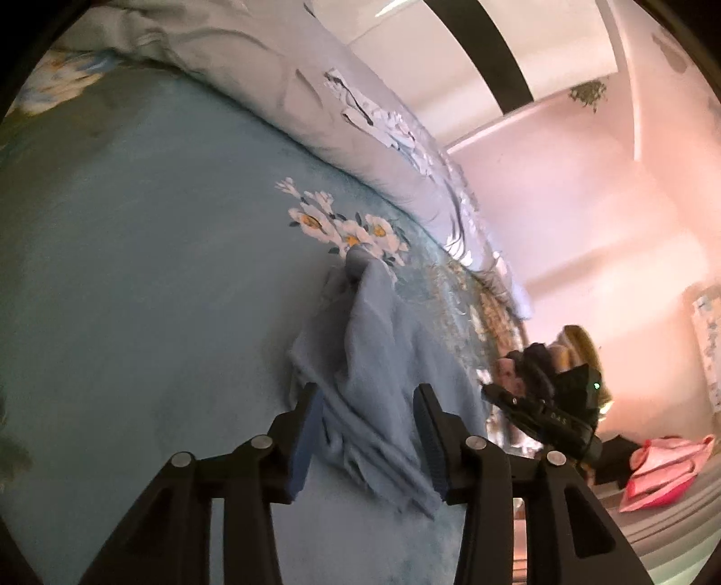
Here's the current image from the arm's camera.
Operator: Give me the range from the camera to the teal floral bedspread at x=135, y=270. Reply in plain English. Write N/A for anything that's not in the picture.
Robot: That's 125 mm.
